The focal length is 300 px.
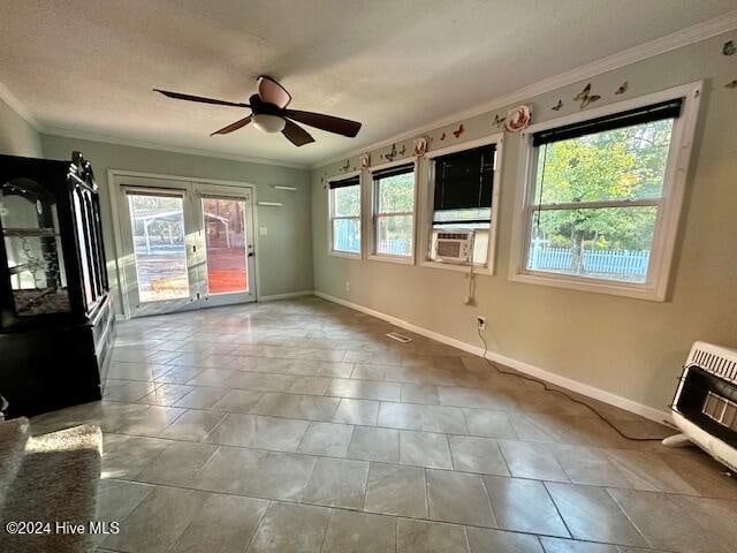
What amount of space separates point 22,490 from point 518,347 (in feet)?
10.3

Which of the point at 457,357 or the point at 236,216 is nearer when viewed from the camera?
the point at 457,357

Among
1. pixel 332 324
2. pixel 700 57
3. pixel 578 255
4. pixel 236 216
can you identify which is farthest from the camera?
pixel 236 216

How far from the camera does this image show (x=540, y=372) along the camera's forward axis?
268cm

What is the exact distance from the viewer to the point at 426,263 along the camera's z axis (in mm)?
3635

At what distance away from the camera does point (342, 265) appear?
5152 millimetres

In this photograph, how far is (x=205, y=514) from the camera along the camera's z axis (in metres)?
1.36

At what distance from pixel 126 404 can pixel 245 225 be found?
11.3 ft

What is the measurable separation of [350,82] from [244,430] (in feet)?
8.85

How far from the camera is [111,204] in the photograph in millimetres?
4020

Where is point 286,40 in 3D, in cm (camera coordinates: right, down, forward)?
(-52, -149, 189)

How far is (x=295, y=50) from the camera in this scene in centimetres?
199

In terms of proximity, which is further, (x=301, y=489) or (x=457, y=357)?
(x=457, y=357)

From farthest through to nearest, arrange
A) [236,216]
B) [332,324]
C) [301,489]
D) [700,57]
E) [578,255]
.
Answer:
[236,216] > [332,324] > [578,255] > [700,57] > [301,489]

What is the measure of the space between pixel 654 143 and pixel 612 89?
0.49 m

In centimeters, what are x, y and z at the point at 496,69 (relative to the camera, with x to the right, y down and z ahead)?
(96, -155, 225)

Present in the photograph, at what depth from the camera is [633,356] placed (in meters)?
2.18

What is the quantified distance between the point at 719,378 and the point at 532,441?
1.05 meters

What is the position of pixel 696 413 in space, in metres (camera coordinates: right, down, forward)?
(1.91, 0.79, 1.75)

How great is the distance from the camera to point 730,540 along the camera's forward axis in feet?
4.16

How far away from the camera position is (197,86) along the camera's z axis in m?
2.52

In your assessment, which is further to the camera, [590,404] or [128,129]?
[128,129]

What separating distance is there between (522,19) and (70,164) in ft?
10.4
